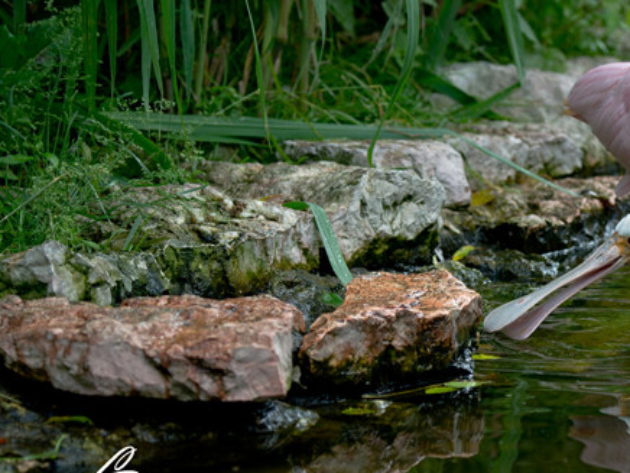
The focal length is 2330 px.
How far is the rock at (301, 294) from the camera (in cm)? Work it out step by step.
Edges: (284, 270), (331, 311)
Actual size: about 23.9 cm
Apparent size = sqrt((331 - 284)^2 + (311 - 270)^2) = 62 px
Depth = focal length * actual size / apparent size = 2330 * 23.9 / 62 = 898.2 cm
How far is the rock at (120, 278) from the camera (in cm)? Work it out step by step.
Edges: (70, 258), (170, 288)
Actual size: about 36.7 cm
Apparent size = sqrt((170 - 70)^2 + (288 - 258)^2) = 104 px
Depth = focal length * actual size / apparent size = 2330 * 36.7 / 104 = 822.2 cm
